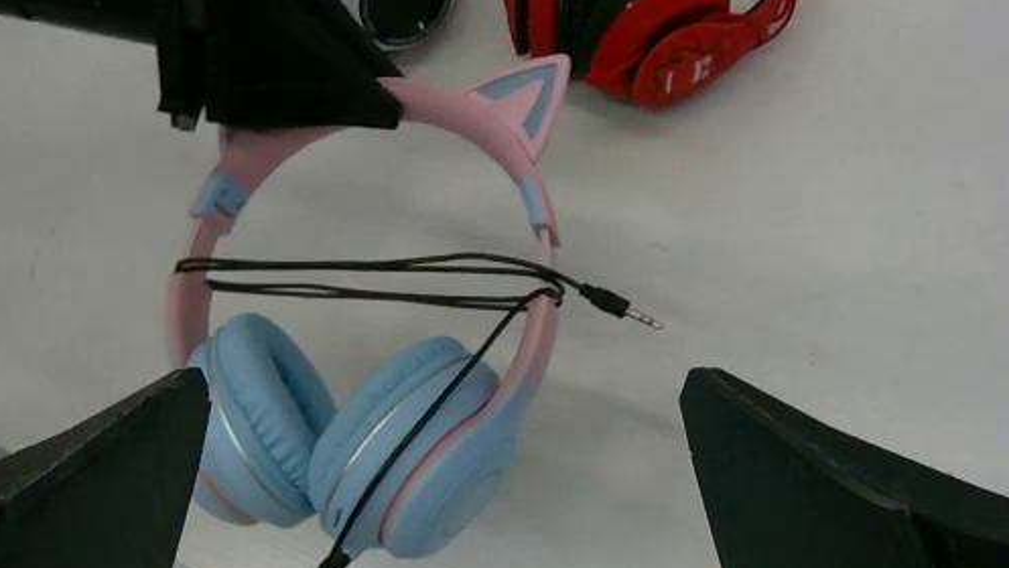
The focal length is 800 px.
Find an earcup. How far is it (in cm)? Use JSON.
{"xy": [271, 396], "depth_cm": 30.3}
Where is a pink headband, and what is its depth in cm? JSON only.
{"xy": [506, 116], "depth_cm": 34.0}
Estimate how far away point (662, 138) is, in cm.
46.2
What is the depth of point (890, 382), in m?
0.376
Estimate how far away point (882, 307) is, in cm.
38.9
